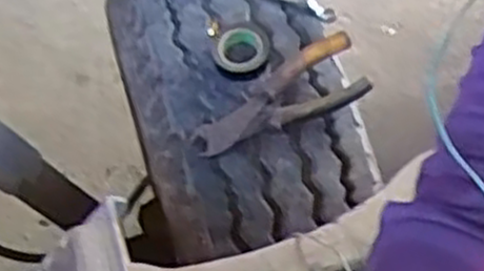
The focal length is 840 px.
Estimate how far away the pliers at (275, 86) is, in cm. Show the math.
Edges: (201, 154), (366, 79)
Real size parallel to the image plane ≈ 15.6 cm
Size in pixels = √((366 - 201)² + (154 - 79)²) = 181 px
Distance from the camera = focal length × real size / size in pixels = 840 × 15.6 / 181 = 72.4 cm
